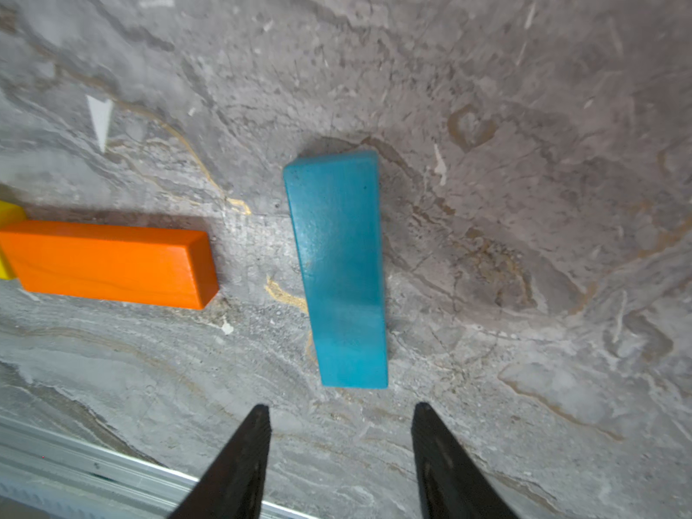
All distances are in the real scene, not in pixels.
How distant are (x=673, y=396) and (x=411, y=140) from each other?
0.151 metres

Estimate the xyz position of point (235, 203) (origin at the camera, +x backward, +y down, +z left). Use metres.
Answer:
(-0.115, -0.021, 0.044)

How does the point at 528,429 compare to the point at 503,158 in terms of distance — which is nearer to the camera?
the point at 503,158

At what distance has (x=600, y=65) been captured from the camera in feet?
0.267

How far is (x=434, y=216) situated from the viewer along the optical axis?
0.348 ft

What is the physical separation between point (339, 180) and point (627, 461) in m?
0.189

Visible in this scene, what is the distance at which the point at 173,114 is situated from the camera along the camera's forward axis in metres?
0.104

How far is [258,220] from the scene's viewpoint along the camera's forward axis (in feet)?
0.383

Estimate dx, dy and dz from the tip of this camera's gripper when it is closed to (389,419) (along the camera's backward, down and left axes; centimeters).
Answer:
(-5.9, 3.0, -2.3)

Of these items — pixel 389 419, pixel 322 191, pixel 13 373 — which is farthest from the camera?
pixel 13 373

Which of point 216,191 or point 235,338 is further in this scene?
point 235,338

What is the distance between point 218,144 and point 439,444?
0.372 ft

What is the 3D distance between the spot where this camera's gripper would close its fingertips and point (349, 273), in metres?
0.046

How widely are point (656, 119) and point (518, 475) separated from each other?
0.165 meters

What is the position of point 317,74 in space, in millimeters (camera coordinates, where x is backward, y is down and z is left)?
(-92, -55, 9)

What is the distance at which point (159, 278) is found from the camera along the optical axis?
118 mm

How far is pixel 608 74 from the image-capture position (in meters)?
0.082

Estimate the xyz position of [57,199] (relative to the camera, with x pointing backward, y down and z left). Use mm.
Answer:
(-126, -25, 127)

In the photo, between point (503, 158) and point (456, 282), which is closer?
point (503, 158)

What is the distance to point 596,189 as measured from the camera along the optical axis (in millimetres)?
95

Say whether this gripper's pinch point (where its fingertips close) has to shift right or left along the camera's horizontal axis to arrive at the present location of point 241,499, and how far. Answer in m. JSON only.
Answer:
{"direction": "left", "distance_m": 0.025}

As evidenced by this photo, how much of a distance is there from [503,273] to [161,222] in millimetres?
141

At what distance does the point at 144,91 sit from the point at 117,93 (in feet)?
0.035

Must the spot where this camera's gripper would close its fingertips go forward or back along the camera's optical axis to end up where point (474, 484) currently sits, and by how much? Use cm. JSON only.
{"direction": "back", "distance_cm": 3.3}

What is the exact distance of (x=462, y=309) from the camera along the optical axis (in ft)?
0.396

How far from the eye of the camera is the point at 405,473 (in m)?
0.173

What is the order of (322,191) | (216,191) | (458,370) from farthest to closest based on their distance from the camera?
(458,370)
(216,191)
(322,191)
